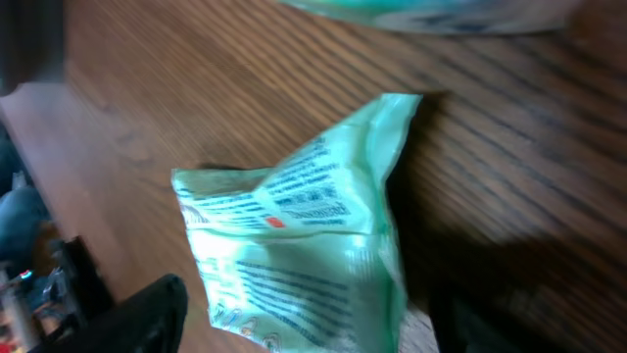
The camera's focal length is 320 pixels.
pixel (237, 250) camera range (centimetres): 11.5
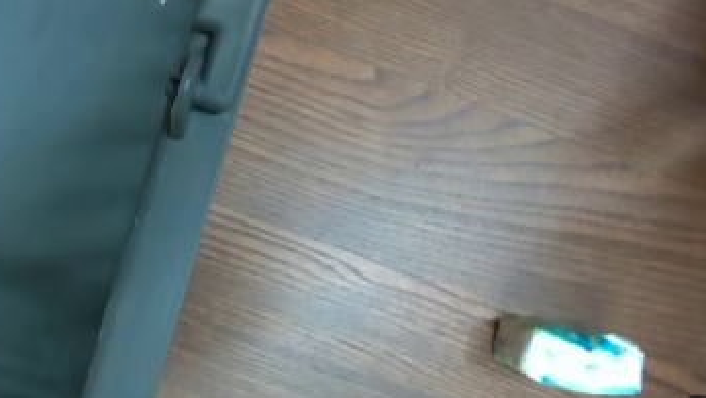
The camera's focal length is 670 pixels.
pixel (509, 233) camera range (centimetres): 46.3
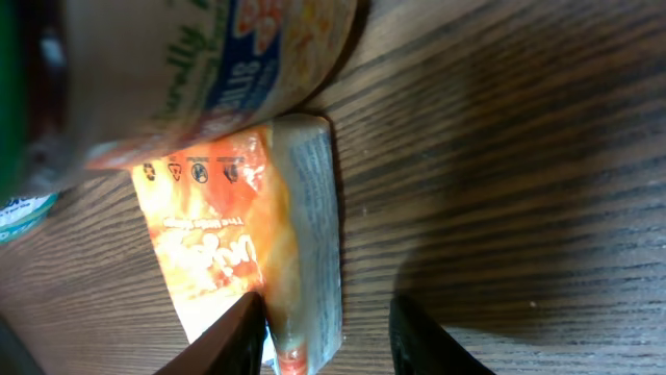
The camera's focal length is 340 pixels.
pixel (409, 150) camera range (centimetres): 8.1
